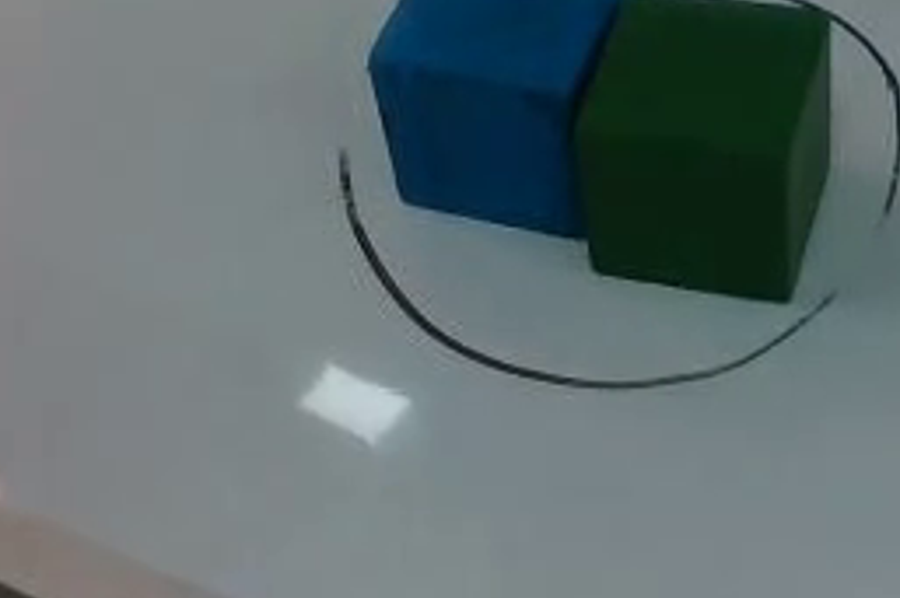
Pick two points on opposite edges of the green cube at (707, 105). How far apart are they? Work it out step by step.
True span ≈ 6.6 cm
Edges: (682, 284), (723, 0)
Span in pixels = √((723 − 682)² + (284 − 0)²) = 287 px
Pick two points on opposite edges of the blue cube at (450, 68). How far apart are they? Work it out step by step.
True span ≈ 5.0 cm
Edges: (374, 53), (580, 94)
Span in pixels = √((580 − 374)² + (94 − 53)²) = 210 px
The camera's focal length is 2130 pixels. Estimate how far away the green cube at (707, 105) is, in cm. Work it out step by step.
Depth = focal length × true span ÷ span in pixels = 2130 × 6.6 ÷ 287 = 49.0 cm
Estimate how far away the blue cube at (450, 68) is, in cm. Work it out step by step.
Depth = focal length × true span ÷ span in pixels = 2130 × 5.0 ÷ 210 = 50.7 cm
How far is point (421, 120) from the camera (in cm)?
49.3
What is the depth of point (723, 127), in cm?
46.5
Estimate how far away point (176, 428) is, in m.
0.486
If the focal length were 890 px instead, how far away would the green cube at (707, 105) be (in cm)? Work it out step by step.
Depth = focal length × true span ÷ span in pixels = 890 × 6.6 ÷ 287 = 20.5 cm
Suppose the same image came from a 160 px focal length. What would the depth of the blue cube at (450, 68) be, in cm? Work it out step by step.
Depth = focal length × true span ÷ span in pixels = 160 × 5.0 ÷ 210 = 3.8 cm
